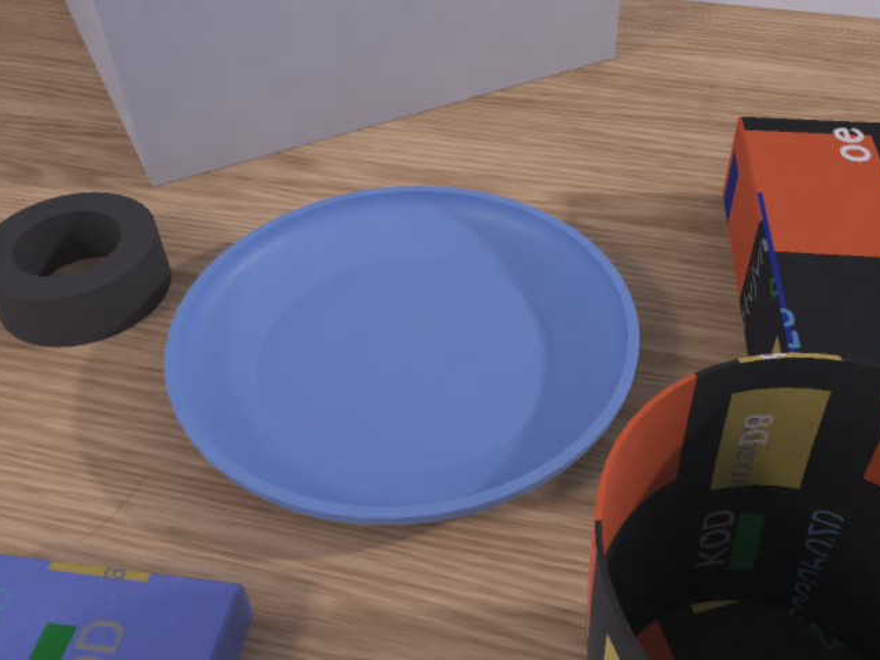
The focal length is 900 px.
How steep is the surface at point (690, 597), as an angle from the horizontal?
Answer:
approximately 81 degrees
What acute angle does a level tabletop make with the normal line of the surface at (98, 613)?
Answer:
approximately 90 degrees
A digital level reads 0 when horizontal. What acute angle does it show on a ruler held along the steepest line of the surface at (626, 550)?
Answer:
approximately 86 degrees
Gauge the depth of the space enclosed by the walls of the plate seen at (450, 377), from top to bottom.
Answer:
approximately 13 millimetres
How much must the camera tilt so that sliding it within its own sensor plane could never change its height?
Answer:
approximately 46 degrees
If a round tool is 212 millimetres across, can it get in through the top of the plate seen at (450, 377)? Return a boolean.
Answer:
false
